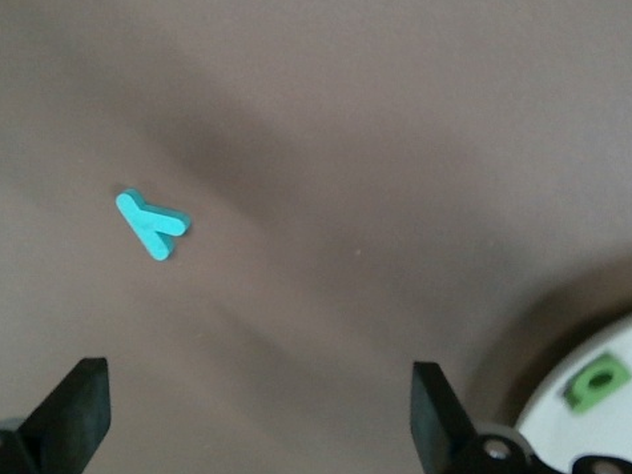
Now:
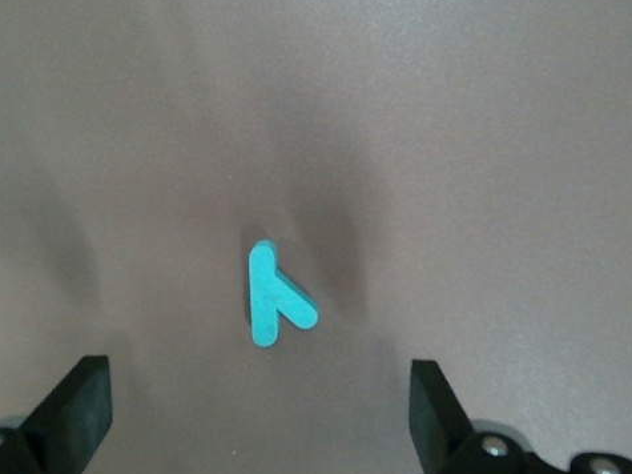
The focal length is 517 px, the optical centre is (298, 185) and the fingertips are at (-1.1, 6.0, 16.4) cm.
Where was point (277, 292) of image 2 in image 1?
[149, 219]
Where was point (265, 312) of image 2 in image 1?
[149, 236]
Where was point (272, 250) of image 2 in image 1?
[130, 195]
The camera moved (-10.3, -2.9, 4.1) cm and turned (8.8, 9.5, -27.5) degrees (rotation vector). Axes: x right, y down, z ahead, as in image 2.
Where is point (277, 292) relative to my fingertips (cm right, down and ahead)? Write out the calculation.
Match in image 1: (149, 219)
Lens distortion: small
With the camera's turn undone = (149, 219) rotated by (-8.8, -9.5, 27.5) degrees = (33, 202)
Disparity in x = 33 - 277 = -244 px
Pixels from centre = 33 - 298 = -265 px
Depth = (focal length * move right - pixels from centre * move ahead) / disparity = (517 * (-10.3) - (-265) * 4.1) / (-244) = (-5325.1 - (-1086.5)) / (-244) = -4238.6 / (-244) = 17.4 cm
Right of the camera = (x - centre x) * depth / focal length = (277 - 298) * 17.4 / 517 = -0.7 cm
Down from the camera = (y - centre y) * depth / focal length = (292 - 185) * 17.4 / 517 = 3.6 cm
Offset = (right, down, depth) - fingertips = (-0.7, 3.6, 17.4) - (-1.1, 6.0, 16.4) = (0.4, -2.4, 1.0) cm
Between the fingers? no
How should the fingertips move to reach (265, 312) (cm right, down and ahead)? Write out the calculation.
Match in image 1: (149, 236)
Lens distortion: small
With the camera's turn undone = (149, 236) rotated by (-8.8, -9.5, 27.5) degrees = (23, 218)
Disparity in x = 23 - 265 = -242 px
Pixels from centre = 23 - 298 = -275 px
Depth = (focal length * move right - pixels from centre * move ahead) / disparity = (517 * (-10.3) - (-275) * 4.1) / (-242) = (-5325.1 - (-1127.5)) / (-242) = -4197.6 / (-242) = 17.3 cm
Right of the camera = (x - centre x) * depth / focal length = (265 - 298) * 17.3 / 517 = -1.1 cm
Down from the camera = (y - centre y) * depth / focal length = (312 - 185) * 17.3 / 517 = 4.2 cm
Offset = (right, down, depth) - fingertips = (-1.1, 4.2, 17.3) - (-1.1, 6.0, 16.4) = (0.0, -1.8, 0.9) cm
Between the fingers? maybe
